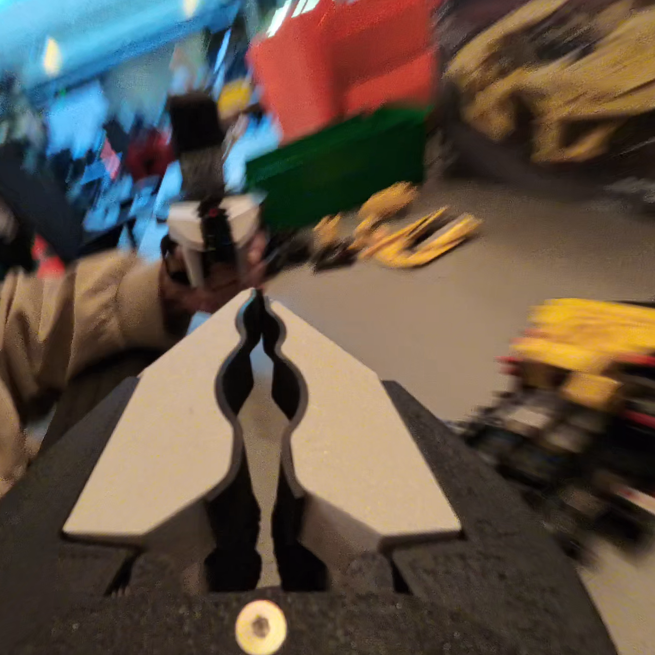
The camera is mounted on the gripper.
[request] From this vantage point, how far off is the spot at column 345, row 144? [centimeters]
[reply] 61.9
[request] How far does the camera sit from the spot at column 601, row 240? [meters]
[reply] 0.424
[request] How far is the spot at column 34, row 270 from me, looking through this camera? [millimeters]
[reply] 2836
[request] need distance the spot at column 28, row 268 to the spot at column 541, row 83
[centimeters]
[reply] 343.7
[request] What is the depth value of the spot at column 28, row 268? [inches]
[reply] 112.0
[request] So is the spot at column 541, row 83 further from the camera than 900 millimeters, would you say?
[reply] No
